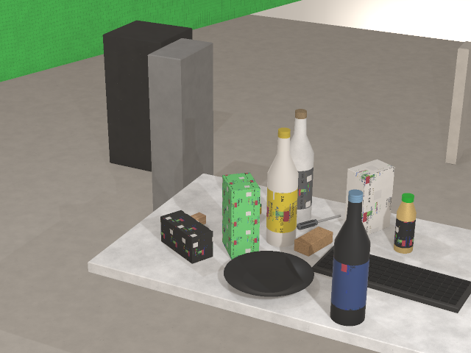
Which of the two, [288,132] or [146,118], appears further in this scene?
[146,118]

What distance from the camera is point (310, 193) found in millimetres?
2377

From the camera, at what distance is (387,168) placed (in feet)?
7.54

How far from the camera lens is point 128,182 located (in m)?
4.20

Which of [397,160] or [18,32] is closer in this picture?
[397,160]

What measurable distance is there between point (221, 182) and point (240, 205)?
474mm

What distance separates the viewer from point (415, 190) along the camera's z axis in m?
4.14

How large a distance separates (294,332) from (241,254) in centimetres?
96.3

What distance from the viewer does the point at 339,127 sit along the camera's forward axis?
191.01 inches

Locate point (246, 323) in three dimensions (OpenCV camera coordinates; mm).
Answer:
(37, 511, 3137)

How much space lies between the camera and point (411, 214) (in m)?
2.20

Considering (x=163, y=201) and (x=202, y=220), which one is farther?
(x=163, y=201)

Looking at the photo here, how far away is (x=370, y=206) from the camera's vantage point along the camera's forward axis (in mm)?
2299

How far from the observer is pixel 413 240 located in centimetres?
231.0

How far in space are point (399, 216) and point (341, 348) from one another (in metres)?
0.93

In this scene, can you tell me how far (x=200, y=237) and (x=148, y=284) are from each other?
0.17 m

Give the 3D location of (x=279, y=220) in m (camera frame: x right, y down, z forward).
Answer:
(0.108, 0.108, 2.242)
